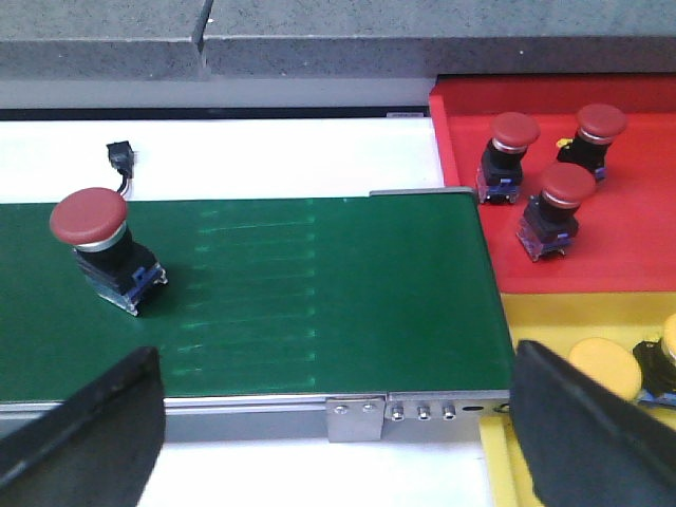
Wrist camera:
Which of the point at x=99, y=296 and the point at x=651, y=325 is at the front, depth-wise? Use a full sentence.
Of the point at x=99, y=296 and the point at x=651, y=325, the shallower in depth is the point at x=99, y=296.
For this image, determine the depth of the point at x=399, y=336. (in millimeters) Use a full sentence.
Relative to the camera, the point at x=399, y=336 sits at a depth of 308 millimetres.
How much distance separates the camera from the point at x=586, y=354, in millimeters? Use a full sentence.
From where the picture was taken, the point at x=586, y=354 is about 290 millimetres away.
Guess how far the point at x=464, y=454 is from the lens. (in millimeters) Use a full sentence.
In this image, the depth of the point at x=464, y=454 is roughly 332 millimetres.
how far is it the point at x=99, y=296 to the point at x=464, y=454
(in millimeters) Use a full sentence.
A string stretched from the point at x=99, y=296 to the point at x=464, y=454 would measure 250 millimetres.
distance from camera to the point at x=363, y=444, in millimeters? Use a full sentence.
The picture puts the point at x=363, y=444 at a depth of 337 millimetres.
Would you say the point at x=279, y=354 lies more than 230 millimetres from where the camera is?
Yes
